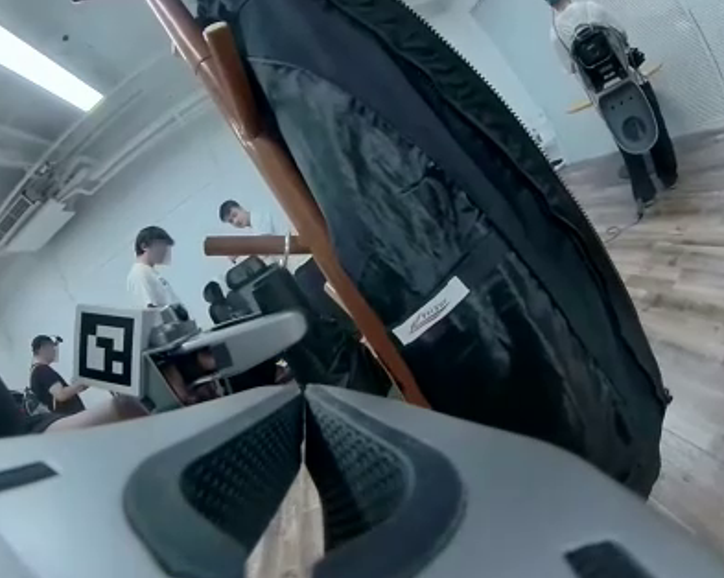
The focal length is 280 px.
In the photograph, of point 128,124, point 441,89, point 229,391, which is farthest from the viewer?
point 128,124

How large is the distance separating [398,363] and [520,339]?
115mm

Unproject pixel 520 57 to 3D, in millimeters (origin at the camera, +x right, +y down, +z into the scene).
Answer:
(2049, -2684, 2559)

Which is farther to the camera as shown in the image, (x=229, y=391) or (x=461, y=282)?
(x=229, y=391)

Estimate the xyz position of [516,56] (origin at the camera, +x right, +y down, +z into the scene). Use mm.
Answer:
(2021, -2730, 2579)

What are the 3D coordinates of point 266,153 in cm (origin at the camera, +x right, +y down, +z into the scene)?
(-8.0, -11.6, 21.1)

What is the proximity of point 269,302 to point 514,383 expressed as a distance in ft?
0.642

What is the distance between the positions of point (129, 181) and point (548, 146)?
17.040ft

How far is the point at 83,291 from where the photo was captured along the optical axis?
2.505 m

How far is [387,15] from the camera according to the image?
13.6 cm

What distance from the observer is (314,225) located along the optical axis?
8.98 inches

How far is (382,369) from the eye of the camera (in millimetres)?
264

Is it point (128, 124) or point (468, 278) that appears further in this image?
point (128, 124)

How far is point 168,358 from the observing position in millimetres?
181

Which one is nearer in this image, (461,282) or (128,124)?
(461,282)

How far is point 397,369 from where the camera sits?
262 mm

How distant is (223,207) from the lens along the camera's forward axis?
105.65 inches

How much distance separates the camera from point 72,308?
8.206ft

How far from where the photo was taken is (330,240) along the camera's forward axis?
8.42 inches

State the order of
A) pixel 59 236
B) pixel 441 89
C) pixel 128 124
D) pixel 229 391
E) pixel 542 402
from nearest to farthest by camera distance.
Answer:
pixel 441 89
pixel 542 402
pixel 229 391
pixel 128 124
pixel 59 236

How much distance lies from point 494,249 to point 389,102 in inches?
4.38

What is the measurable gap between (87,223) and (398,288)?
406.5 cm

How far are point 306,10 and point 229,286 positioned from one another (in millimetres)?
2194
